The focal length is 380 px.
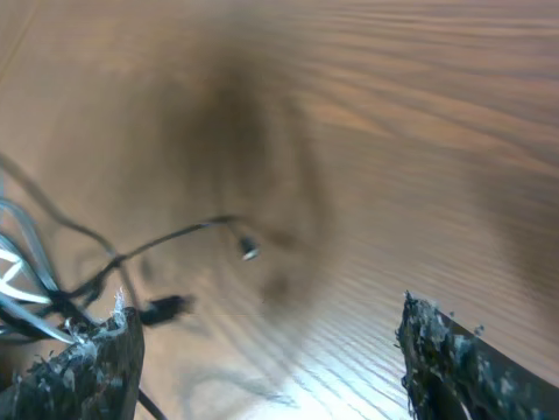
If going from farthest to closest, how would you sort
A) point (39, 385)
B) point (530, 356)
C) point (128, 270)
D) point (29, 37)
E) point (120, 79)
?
1. point (29, 37)
2. point (120, 79)
3. point (128, 270)
4. point (530, 356)
5. point (39, 385)

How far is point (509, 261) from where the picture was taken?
0.638 feet

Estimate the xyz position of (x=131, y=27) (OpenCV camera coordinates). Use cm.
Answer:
(-20.1, -24.7, 49.7)

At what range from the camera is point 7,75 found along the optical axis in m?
0.73

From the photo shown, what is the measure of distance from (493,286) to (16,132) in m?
0.71

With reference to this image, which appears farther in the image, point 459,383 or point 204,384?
point 204,384

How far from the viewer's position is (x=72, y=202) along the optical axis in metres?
0.44

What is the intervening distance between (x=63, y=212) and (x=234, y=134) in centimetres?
26.3

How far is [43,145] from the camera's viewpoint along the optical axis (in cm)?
53.6

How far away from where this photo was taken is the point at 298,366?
0.772 ft

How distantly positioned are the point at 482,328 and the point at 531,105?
123 mm

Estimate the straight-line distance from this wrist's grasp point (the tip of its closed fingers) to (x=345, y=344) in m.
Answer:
0.14

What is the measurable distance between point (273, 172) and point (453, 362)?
232 millimetres

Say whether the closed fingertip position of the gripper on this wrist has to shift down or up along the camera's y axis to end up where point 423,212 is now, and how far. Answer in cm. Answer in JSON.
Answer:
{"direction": "up", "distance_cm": 3.3}

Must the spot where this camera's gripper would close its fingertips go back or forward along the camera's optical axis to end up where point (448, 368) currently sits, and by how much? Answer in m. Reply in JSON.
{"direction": "back", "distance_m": 0.024}

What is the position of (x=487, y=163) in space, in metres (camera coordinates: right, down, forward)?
(0.115, -0.025, 0.214)

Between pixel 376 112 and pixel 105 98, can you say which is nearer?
pixel 376 112

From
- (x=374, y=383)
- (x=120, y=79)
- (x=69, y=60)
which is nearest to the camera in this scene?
(x=374, y=383)

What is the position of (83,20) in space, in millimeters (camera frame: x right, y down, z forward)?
(-322, -311, 599)

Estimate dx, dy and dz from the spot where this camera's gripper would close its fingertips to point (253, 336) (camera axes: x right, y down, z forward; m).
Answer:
(-0.013, 0.052, 0.164)

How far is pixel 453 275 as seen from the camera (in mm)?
206

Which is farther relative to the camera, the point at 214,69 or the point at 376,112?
the point at 214,69

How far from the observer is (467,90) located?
9.13 inches

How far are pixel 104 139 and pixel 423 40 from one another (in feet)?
1.19

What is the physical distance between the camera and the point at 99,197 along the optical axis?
0.41 m

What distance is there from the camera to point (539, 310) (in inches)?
7.18

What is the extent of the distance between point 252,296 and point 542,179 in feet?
0.61
